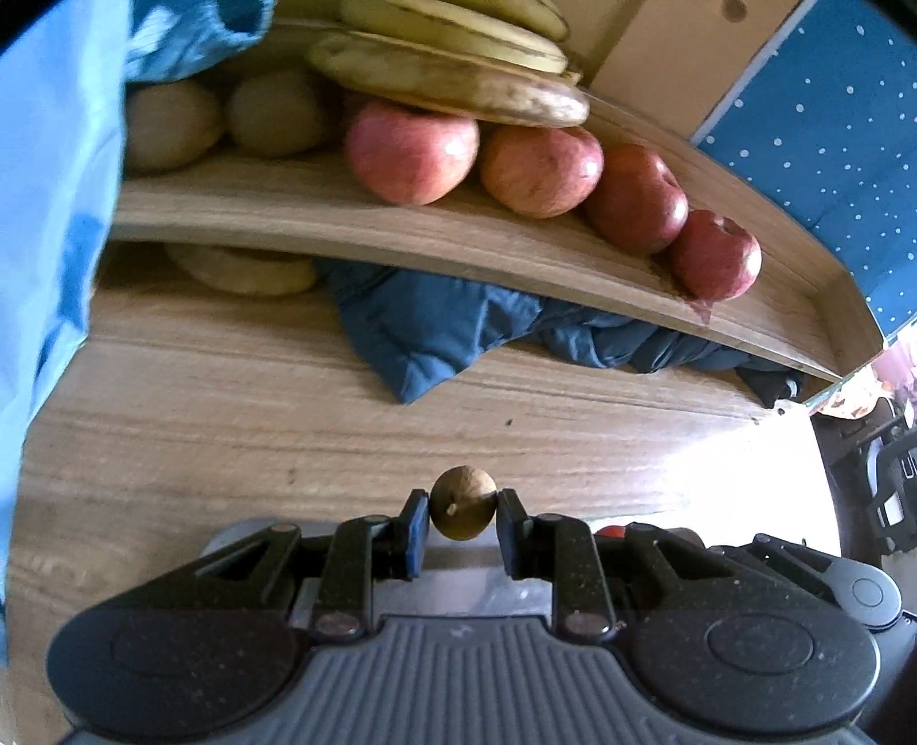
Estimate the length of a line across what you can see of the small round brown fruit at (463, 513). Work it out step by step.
Real span ≈ 2.7 cm
Endpoints: (463, 465), (463, 541)
Apparent span = 541 − 465 = 76 px
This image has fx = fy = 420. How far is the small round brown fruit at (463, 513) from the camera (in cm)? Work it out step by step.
Depth = focal length × real span ÷ apparent span = 420 × 2.7 ÷ 76 = 14.9 cm
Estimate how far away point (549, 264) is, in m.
0.220
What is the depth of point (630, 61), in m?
0.190
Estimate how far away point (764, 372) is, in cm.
34.3
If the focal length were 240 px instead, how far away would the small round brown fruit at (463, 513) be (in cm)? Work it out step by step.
Depth = focal length × real span ÷ apparent span = 240 × 2.7 ÷ 76 = 8.5 cm
